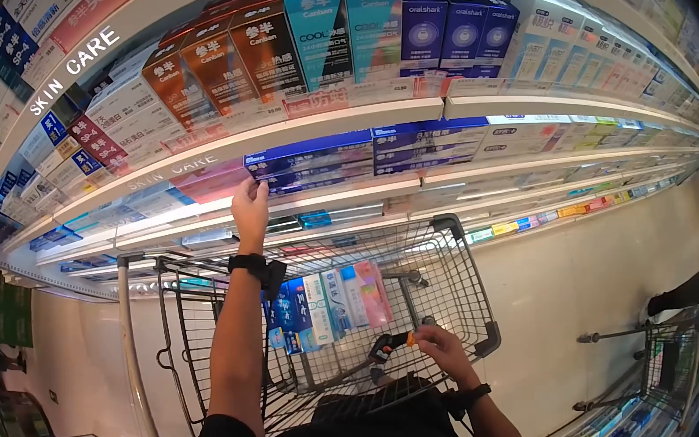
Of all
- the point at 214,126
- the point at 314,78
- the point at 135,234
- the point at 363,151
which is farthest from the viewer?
the point at 135,234

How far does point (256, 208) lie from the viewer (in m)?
0.429

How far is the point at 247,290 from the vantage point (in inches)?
14.50

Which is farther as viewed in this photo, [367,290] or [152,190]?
[367,290]

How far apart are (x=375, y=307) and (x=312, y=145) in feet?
1.669

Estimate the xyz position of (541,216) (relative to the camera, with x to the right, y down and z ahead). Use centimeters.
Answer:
(100.9, -1.7, 116.2)

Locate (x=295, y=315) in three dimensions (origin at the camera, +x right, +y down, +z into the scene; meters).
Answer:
(-0.161, 0.291, 0.766)

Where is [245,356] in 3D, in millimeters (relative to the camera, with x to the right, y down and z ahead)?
(-140, 187, 312)

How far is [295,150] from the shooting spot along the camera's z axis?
43.1 cm

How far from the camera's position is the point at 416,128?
431 millimetres

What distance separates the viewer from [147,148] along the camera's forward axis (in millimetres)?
319

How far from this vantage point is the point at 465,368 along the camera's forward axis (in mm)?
404

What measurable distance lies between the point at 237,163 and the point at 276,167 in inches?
4.03

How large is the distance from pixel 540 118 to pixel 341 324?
0.736 m

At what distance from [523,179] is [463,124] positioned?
47.0 centimetres

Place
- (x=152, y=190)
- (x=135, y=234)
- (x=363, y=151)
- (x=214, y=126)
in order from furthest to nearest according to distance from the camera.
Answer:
(x=135, y=234) > (x=152, y=190) > (x=363, y=151) > (x=214, y=126)

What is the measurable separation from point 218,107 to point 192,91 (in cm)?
4.5

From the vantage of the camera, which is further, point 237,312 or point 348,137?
point 348,137

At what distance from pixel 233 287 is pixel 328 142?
0.892ft

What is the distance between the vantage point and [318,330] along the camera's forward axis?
2.376 feet

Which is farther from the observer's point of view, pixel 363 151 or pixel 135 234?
pixel 135 234

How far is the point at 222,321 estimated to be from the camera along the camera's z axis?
1.100ft

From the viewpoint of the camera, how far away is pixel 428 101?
349 millimetres
